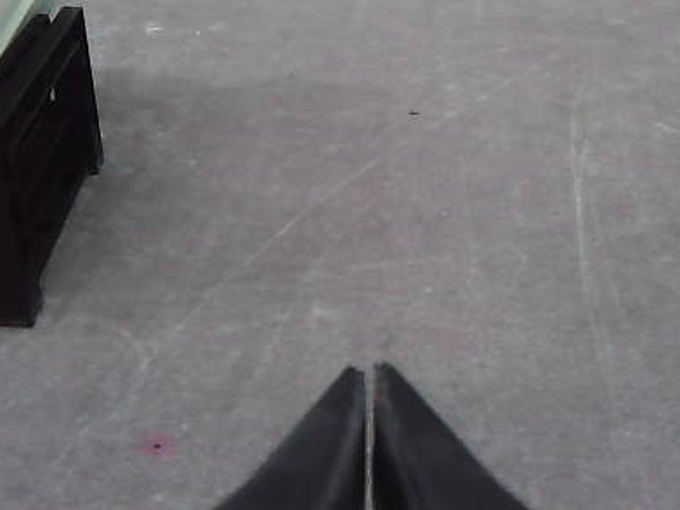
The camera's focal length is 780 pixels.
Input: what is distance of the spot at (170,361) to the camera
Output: Approx. 286 mm
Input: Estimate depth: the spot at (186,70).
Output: Approx. 477 mm
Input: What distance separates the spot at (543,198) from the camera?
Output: Approx. 387 mm
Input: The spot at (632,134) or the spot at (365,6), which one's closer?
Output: The spot at (632,134)
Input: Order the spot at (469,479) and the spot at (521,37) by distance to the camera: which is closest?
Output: The spot at (469,479)
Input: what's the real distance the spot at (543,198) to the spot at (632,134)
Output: Approx. 102 mm
